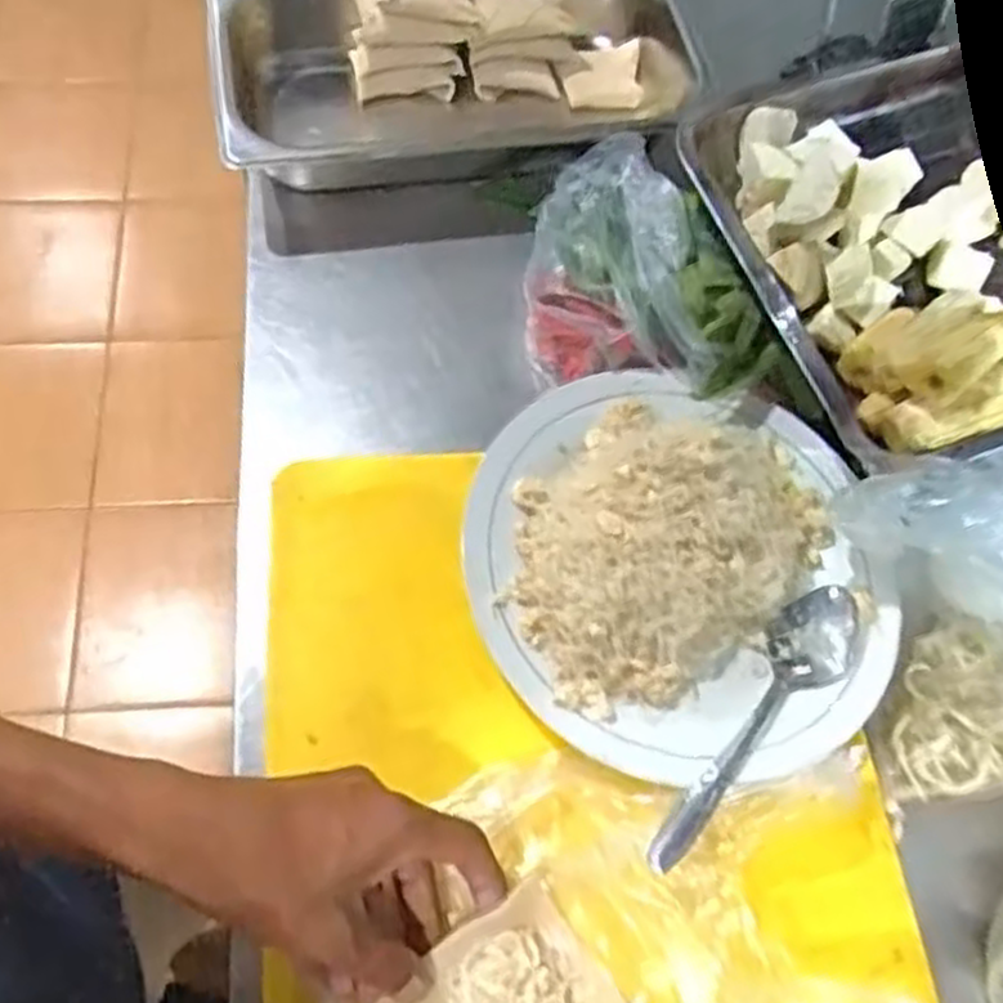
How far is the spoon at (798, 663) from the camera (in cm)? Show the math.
Edge pixels: (825, 585), (667, 872)
True size across the line of sight ≈ 15.6 cm
Size in pixels = sqrt((825 - 667)^2 + (872 - 585)^2) = 328 px
Focal length ≈ 960 px
Distance = focal length * true size / size in pixels = 960 * 15.6 / 328 = 45.7 cm
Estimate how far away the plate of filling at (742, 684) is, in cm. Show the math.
Edge pixels: (467, 601), (899, 604)
True size across the line of sight ≈ 21.9 cm
Size in pixels = sqrt((899 - 467)^2 + (604 - 601)^2) = 432 px
Distance = focal length * true size / size in pixels = 960 * 21.9 / 432 = 48.7 cm
